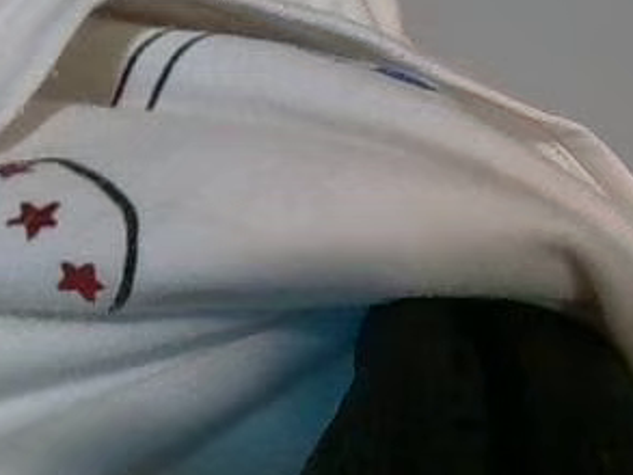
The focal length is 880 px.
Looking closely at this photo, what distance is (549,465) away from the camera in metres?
0.063

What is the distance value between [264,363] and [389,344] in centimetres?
2.0

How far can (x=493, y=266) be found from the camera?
0.074 m

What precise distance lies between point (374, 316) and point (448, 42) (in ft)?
0.580

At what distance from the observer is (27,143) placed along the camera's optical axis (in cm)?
8.7

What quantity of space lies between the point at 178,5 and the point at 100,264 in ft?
0.130

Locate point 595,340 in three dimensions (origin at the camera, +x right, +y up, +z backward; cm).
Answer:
(2.3, -0.8, -7.0)

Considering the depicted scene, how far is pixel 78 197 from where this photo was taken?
78mm

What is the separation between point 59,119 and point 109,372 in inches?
1.00

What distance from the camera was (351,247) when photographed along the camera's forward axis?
7.5 centimetres

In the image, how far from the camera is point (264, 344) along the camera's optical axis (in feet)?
0.282

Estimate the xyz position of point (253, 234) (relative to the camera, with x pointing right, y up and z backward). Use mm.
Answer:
(-5, 0, -75)

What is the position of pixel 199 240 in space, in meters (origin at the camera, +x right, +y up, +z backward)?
(-0.010, 0.000, -0.075)

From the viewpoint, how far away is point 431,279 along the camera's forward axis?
74mm

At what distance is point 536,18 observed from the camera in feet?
0.860

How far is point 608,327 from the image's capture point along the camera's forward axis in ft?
0.244
